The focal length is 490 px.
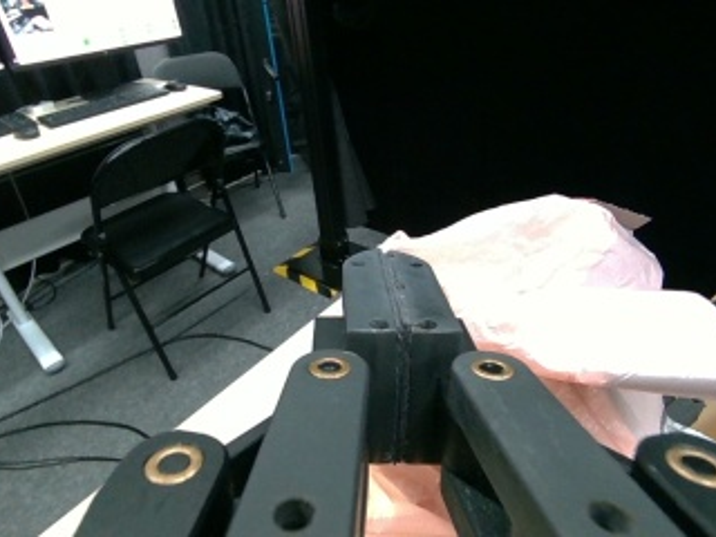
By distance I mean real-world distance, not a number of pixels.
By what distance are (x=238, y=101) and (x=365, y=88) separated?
968 millimetres

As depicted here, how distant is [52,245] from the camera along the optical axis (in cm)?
187.7

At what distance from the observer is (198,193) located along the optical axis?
2.62m

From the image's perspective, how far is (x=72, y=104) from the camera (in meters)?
1.78

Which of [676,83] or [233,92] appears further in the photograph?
[233,92]

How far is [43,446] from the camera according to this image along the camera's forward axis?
55.10 inches

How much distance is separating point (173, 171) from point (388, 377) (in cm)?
149.9

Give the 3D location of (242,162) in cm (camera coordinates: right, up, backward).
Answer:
(-63.8, 58.7, -266.5)

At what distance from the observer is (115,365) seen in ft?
5.46

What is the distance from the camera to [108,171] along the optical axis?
4.002 feet

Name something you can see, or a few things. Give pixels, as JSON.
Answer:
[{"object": "bag", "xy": [562, 303]}]

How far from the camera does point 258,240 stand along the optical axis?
2313mm

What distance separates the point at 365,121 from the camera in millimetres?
1708

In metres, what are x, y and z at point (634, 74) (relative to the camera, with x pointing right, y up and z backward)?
(0.601, 0.422, -1.071)

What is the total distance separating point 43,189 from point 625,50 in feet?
6.43

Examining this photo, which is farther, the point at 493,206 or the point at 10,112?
the point at 10,112

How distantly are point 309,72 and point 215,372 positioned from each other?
1052mm

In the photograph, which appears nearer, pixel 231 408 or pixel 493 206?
pixel 231 408
